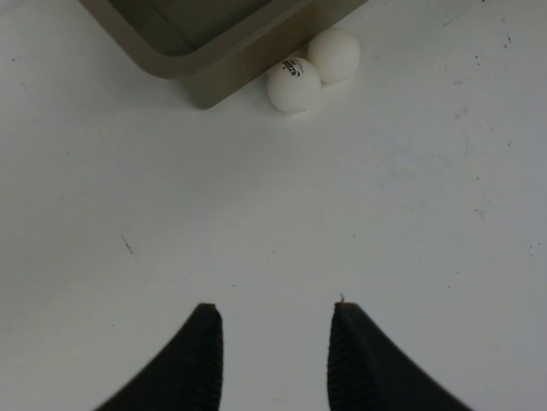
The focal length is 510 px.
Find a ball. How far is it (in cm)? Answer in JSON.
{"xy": [333, 50], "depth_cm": 38.1}
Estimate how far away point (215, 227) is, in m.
0.36
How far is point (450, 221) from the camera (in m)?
0.36
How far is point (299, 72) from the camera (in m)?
0.37
